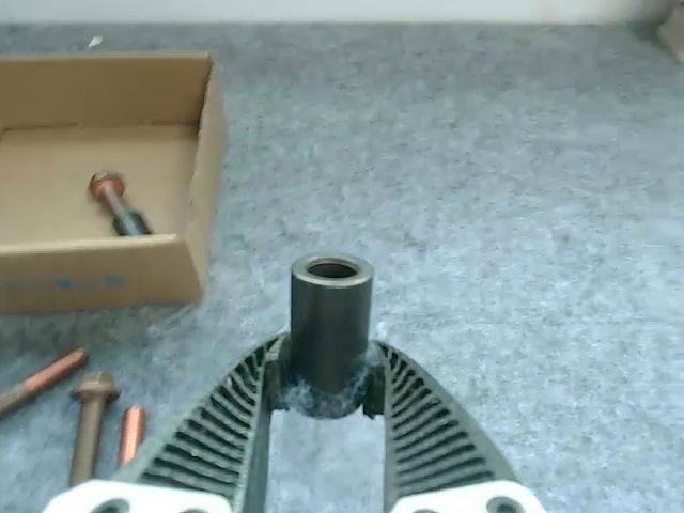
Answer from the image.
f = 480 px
distance camera the surface at (548,382)
Answer in inches.
9.4 inches
Calculate the distance from the upright black sleeve near (332,311) to the box walls near (207,139). Answer in inches.
8.3 inches
Tell me how far into the scene the surface at (566,87) sits, measured from the camera. Answer in inches.
15.2 inches
Find the difference in distance from the camera, the box walls near (207,139) versus the upright black sleeve near (332,311). Answer in inches.
7.0 inches
Depth of the surface at (179,204) from the viewer? Answer in inches.
11.8 inches
How do the surface at (41,88) and the surface at (97,465) compare, which is closer to the camera?
The surface at (97,465)
